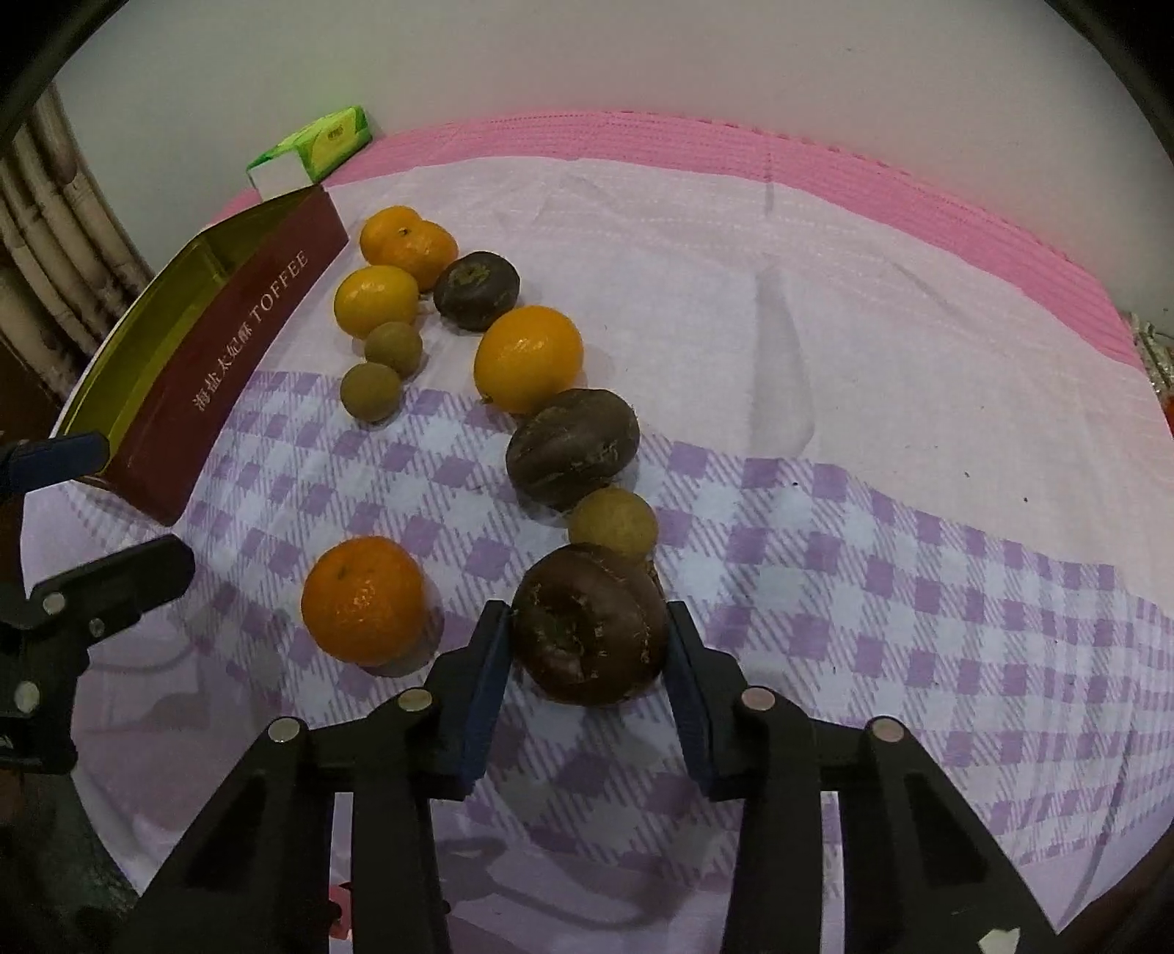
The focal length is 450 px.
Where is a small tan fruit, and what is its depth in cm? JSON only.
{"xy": [613, 523], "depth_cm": 11.7}
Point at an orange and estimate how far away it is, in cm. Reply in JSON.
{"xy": [365, 600], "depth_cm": 10.3}
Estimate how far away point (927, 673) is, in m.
0.11
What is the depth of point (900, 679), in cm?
10.7
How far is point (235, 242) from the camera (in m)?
0.24
